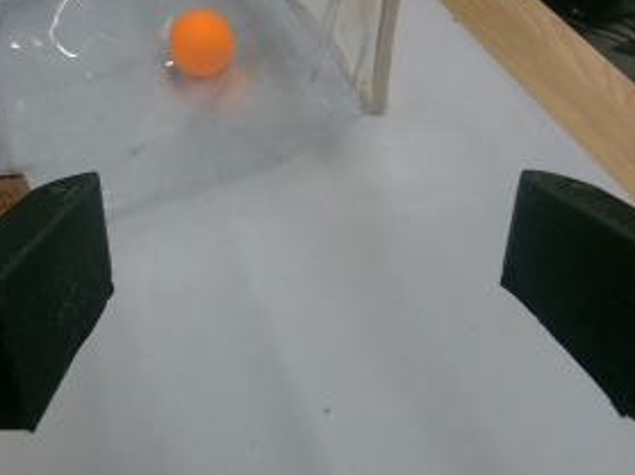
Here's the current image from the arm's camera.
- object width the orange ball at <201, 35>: 4.0 cm
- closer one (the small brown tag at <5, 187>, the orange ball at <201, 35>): the small brown tag
